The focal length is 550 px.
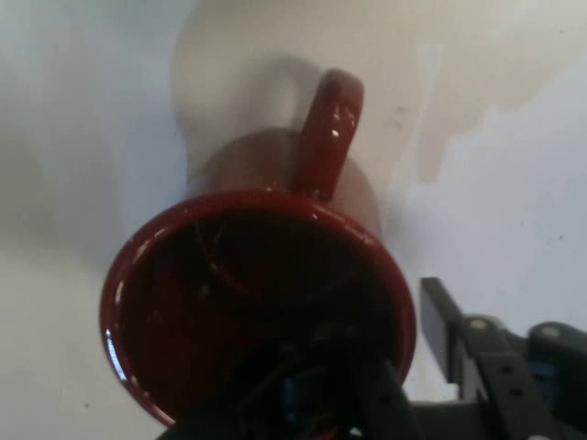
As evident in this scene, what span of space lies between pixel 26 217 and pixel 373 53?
0.174 meters

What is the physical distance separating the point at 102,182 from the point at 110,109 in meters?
0.035

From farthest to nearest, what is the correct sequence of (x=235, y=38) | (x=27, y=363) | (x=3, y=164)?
(x=27, y=363)
(x=3, y=164)
(x=235, y=38)

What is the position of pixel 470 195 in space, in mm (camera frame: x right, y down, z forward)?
(78, -10, 247)

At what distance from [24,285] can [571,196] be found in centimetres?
26.0

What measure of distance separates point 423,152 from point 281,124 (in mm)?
62

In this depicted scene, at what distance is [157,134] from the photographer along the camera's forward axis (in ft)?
0.790

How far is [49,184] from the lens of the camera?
252 mm

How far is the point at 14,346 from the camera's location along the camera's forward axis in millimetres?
292

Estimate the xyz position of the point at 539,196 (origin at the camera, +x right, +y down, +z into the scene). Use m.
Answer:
(0.108, -0.010, 0.246)

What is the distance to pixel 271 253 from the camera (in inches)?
9.65

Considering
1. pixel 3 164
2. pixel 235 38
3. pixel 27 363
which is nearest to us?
pixel 235 38

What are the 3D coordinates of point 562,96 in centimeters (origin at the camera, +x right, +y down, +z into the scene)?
(10.9, -5.0, 22.7)

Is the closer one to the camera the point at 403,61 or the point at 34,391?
the point at 403,61

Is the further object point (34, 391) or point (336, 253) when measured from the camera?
point (34, 391)

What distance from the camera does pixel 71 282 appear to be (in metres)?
0.274

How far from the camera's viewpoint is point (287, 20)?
0.219 meters

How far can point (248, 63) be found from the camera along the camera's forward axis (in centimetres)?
22.7

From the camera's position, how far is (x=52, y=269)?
0.272 m

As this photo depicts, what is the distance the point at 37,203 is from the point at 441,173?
183mm

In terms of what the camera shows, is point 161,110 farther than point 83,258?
No

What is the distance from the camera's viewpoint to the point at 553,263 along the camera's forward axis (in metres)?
0.259

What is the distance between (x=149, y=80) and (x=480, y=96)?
136mm
